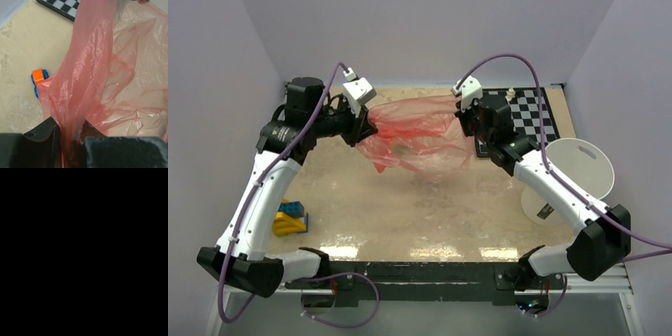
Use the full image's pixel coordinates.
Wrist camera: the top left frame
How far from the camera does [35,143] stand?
1.59 inches

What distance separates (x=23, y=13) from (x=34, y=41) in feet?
0.487

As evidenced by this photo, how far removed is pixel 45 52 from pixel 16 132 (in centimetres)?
29.7

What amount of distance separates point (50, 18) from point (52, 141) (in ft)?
1.916

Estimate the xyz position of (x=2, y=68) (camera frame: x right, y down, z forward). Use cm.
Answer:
(-30.1, -5.8, 48.5)

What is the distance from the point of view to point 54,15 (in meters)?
0.563

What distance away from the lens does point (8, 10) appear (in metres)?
0.555

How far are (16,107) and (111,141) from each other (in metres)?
0.484

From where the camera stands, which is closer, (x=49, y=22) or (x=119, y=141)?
(x=119, y=141)

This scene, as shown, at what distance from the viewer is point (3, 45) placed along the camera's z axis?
511mm

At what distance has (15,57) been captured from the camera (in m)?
0.500

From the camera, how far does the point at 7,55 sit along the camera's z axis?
50.1 cm

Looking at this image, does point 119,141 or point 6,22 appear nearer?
point 119,141

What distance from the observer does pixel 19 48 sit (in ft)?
1.680

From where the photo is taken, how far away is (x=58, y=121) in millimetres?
97

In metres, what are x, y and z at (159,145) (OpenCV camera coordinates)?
(0.018, 0.015, 0.034)
